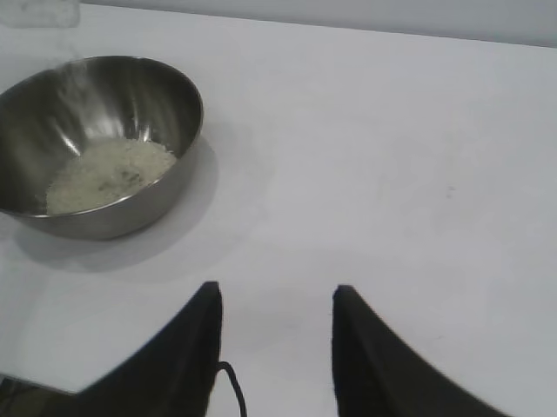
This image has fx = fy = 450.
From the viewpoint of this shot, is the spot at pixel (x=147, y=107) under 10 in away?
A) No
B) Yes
A
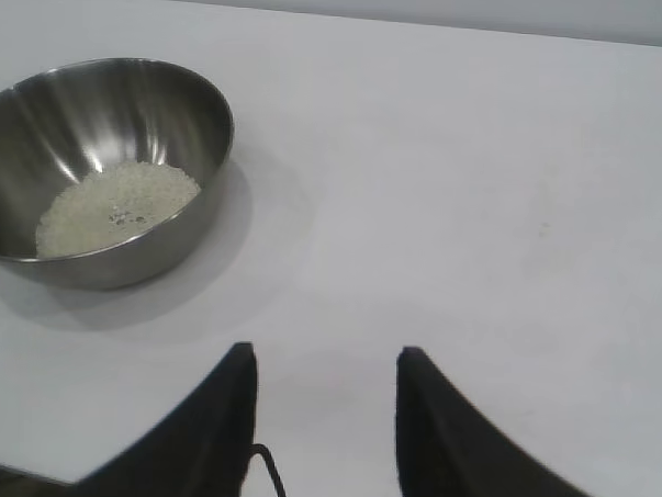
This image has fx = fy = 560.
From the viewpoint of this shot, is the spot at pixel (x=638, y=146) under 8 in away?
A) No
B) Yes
A
